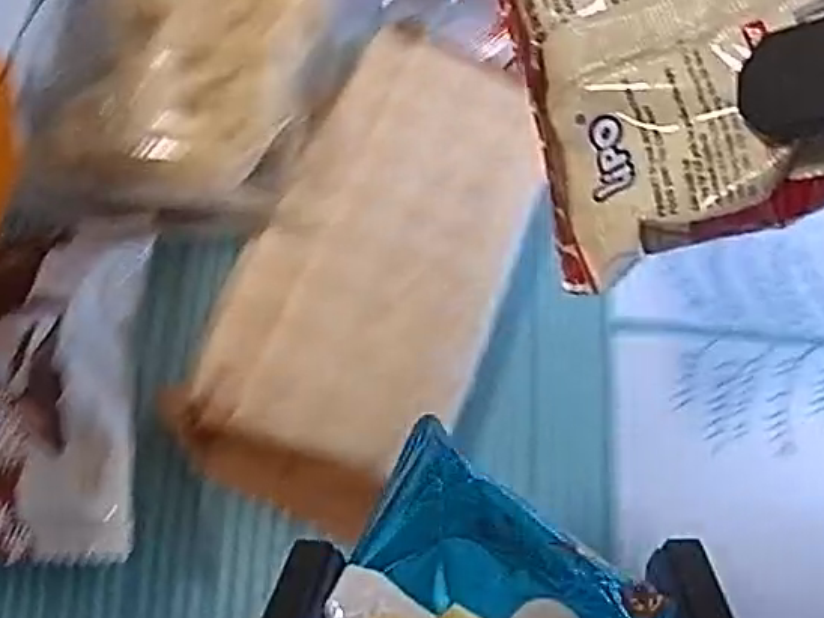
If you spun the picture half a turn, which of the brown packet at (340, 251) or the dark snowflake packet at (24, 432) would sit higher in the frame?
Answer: The dark snowflake packet
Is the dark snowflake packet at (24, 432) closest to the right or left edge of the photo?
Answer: Left
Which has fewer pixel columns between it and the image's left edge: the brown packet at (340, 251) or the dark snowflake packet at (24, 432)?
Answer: The dark snowflake packet
